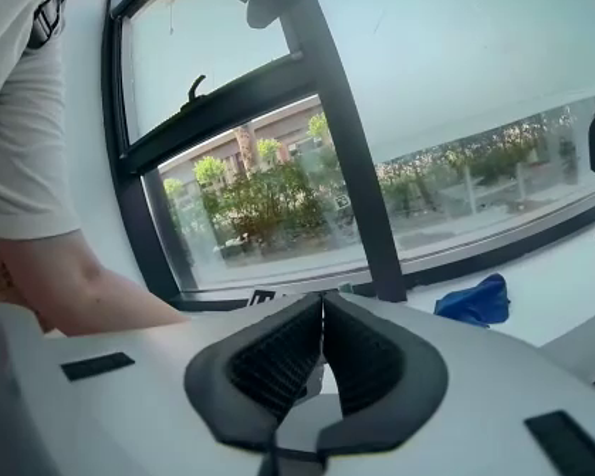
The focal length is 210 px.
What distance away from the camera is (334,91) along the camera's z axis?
1.330ft

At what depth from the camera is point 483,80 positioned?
341 mm

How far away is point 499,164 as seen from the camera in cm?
41.6

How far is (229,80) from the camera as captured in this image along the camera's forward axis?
0.526 meters

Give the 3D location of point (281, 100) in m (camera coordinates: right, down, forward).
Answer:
(-0.051, -0.366, 0.500)

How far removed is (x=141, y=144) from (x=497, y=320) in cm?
117.4

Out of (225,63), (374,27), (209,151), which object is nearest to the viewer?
(374,27)

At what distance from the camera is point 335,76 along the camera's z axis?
39.1 centimetres

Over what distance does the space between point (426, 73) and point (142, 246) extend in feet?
3.870

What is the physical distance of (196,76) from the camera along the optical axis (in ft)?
1.823

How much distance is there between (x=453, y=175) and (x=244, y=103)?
62.4 cm

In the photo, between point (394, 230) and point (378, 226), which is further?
point (394, 230)

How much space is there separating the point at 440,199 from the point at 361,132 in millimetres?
307

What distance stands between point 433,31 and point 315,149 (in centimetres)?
48.7

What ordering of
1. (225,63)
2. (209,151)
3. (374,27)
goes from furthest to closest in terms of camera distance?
1. (209,151)
2. (225,63)
3. (374,27)

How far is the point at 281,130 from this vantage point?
22.48 inches

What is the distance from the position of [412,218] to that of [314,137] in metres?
0.364

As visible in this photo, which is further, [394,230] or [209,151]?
[209,151]

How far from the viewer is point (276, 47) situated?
451 millimetres

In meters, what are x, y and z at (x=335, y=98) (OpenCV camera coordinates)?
(0.082, -0.312, 0.410)

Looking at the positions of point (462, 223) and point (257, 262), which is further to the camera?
point (257, 262)

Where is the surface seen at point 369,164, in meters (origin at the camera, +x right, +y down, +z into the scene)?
(0.160, -0.161, 0.435)

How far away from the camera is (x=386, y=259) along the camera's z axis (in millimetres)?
505
